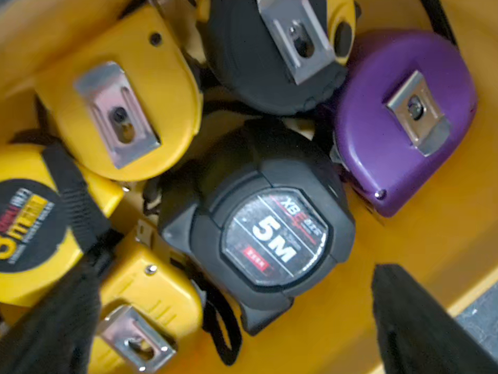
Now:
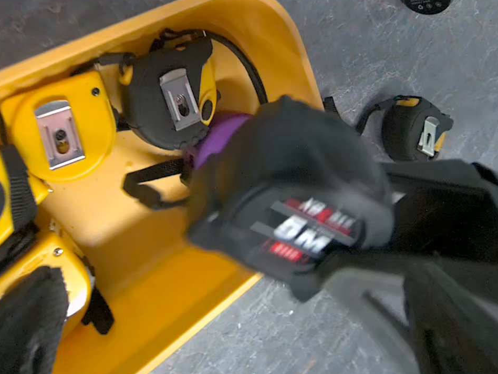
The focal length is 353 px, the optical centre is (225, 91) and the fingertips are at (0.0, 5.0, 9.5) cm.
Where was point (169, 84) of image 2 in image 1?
[274, 8]
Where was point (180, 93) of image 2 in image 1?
[294, 19]
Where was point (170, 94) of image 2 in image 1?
[278, 24]
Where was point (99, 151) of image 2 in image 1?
[179, 130]
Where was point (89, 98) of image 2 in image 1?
[148, 51]
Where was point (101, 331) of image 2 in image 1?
[226, 359]
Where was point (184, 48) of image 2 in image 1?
out of view
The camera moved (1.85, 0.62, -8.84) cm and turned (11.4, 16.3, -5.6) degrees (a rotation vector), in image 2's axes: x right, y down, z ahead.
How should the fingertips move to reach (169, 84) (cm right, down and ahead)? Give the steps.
Match in image 1: (274, 8)
Lens distortion: small
Without the rotation = (274, 8) rotated by (-11.4, -16.3, 5.6) degrees = (177, 80)
Disparity in x = 177 - 169 = 8 px, too small to triangulate
Depth ≈ 22.4 cm
Right of the camera = (x - centre x) · depth / focal length = (169 - 225) · 22.4 / 353 = -3.6 cm
Down from the camera = (y - centre y) · depth / focal length = (84 - 91) · 22.4 / 353 = -0.4 cm
From the fingertips = (right, down, depth) - fingertips = (-3.6, -0.4, 22.4) - (0.0, 5.0, 9.5) = (-3.6, -5.4, 12.9) cm
Between the fingers? no
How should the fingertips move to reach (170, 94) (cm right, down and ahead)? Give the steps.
Match in image 1: (278, 24)
Lens distortion: small
Without the rotation = (278, 24) rotated by (-11.4, -16.3, 5.6) degrees = (179, 96)
Disparity in x = 179 - 170 = 9 px, too small to triangulate
Depth ≈ 22.3 cm
Right of the camera = (x - centre x) · depth / focal length = (170 - 225) · 22.3 / 353 = -3.5 cm
Down from the camera = (y - centre y) · depth / focal length = (94 - 91) · 22.3 / 353 = 0.2 cm
From the fingertips = (right, down, depth) - fingertips = (-3.5, 0.2, 22.3) - (0.0, 5.0, 9.5) = (-3.5, -4.8, 12.8) cm
Between the fingers? no
